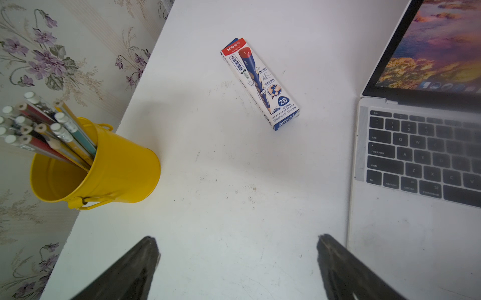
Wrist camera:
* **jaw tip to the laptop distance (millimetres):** 235
